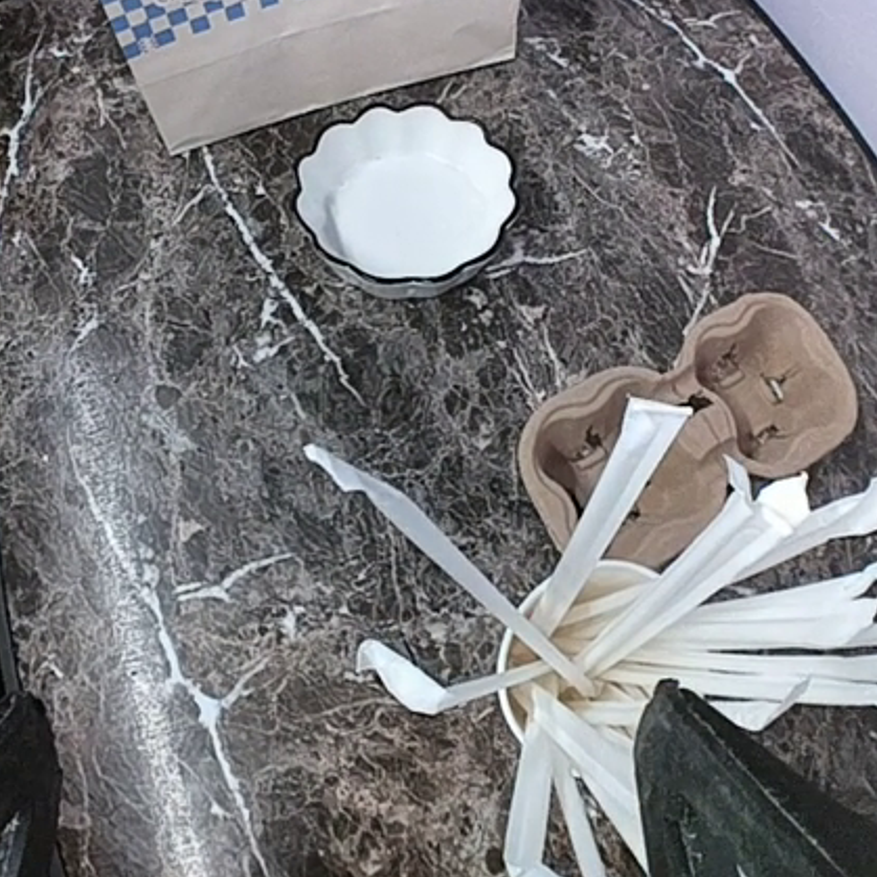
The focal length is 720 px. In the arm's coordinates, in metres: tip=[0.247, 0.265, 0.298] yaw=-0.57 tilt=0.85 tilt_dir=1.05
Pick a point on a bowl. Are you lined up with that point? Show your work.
Bowl: pixel (405, 199)
Spot straight below the gripper: (379, 687)
Offset right in the picture ≈ 0.022 m
Offset up in the picture ≈ 0.301 m
Picture right, in the arm's axes = (cos(yaw), sin(yaw)) = (cos(-0.57), sin(-0.57)) = (0.842, -0.540)
Picture up, in the arm's axes = (-sin(yaw), cos(yaw)) = (0.540, 0.842)
Move = offset right × picture right + offset up × picture up = 0.022 × (0.842, -0.540) + 0.301 × (0.540, 0.842) = (0.181, 0.242) m
New position = tip + move = (0.247, 0.265) + (0.181, 0.242) = (0.428, 0.507) m
Length of the move = √(0.181² + 0.242²) = 0.302 m
Lined up (within 0.02 m)? 0.302 ≥ 0.02, so no
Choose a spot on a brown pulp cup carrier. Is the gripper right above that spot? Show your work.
Brown pulp cup carrier: pixel (765, 377)
Spot straight below the gripper: (379, 687)
Offset right in the picture ≈ 0.249 m
Offset up in the picture ≈ 0.169 m
Picture right, in the arm's axes = (cos(yaw), sin(yaw)) = (cos(-0.57), sin(-0.57)) = (0.842, -0.540)
Picture up, in the arm's axes = (-sin(yaw), cos(yaw)) = (0.540, 0.842)
Move = offset right × picture right + offset up × picture up = 0.249 × (0.842, -0.540) + 0.169 × (0.540, 0.842) = (0.301, 0.008) m
New position = tip + move = (0.247, 0.265) + (0.301, 0.008) = (0.548, 0.273) m
Length of the move = √(0.301² + 0.008²) = 0.301 m
Lined up (within 0.02 m)? 0.301 ≥ 0.02, so no
